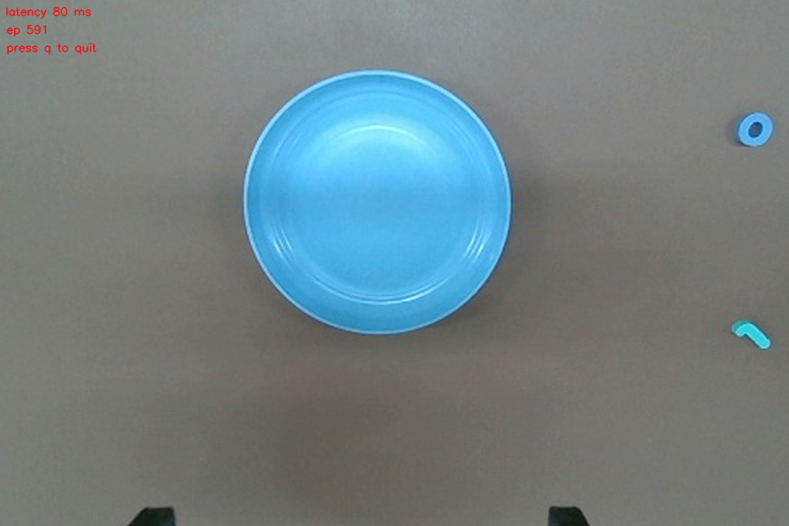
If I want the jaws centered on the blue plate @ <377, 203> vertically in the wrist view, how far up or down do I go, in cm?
9.5 cm up

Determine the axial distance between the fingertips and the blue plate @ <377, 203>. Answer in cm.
33.2 cm

